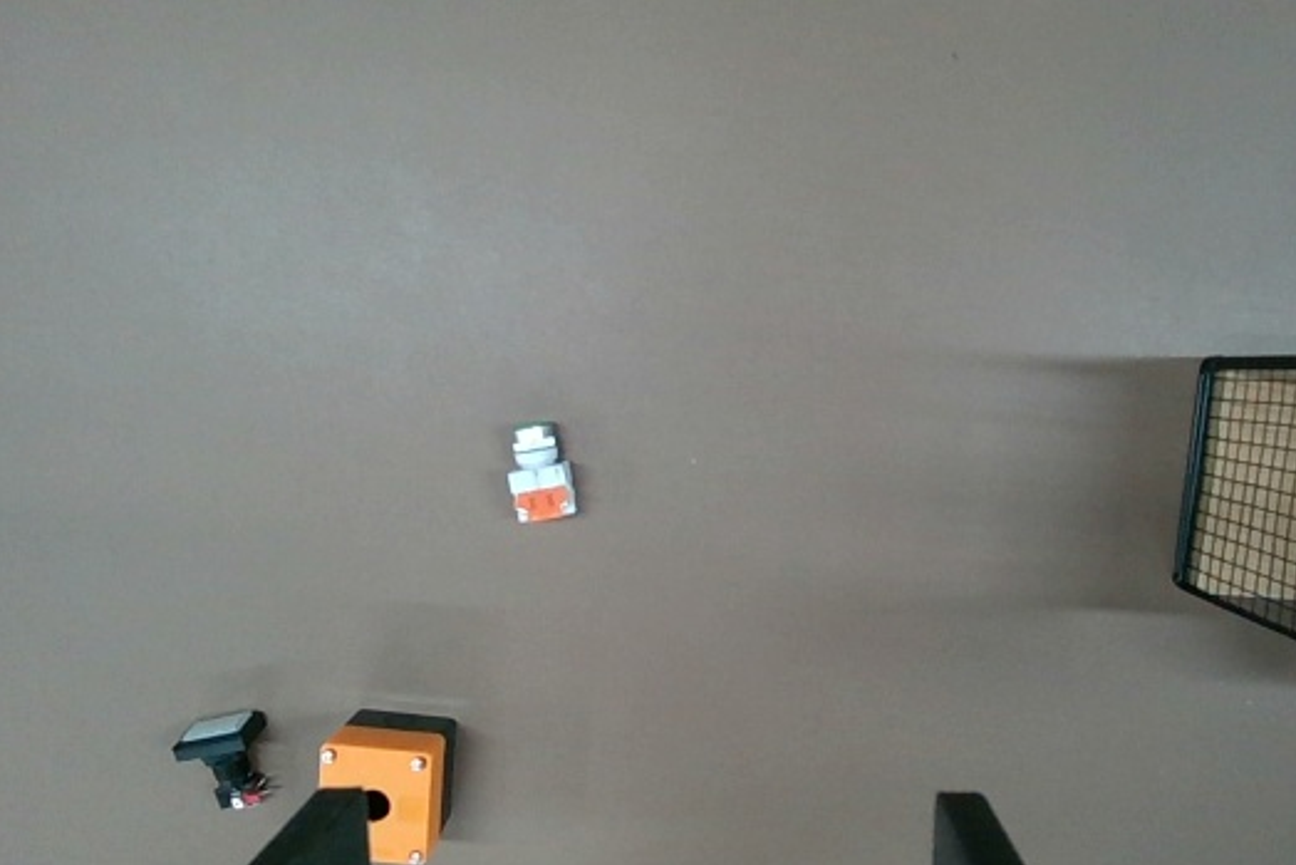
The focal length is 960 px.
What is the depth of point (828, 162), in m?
0.625
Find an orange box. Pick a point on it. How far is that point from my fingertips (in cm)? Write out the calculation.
Where the fingertips would meet: pixel (651, 846), depth ≈ 16.4 cm
Orange box: pixel (387, 784), depth ≈ 61.1 cm
Ahead = object depth - fingertip depth = 61.1 - 16.4 = 44.7 cm
Right of the fingertips ≈ -19.6 cm
Down from the fingertips ≈ 13.0 cm
Straight-line distance = √(ahead² + right² + down²) = √(44.7² + (-19.6)² + 13.0²) = 50.5 cm
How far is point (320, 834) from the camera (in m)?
0.134
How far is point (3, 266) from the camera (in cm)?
62.8
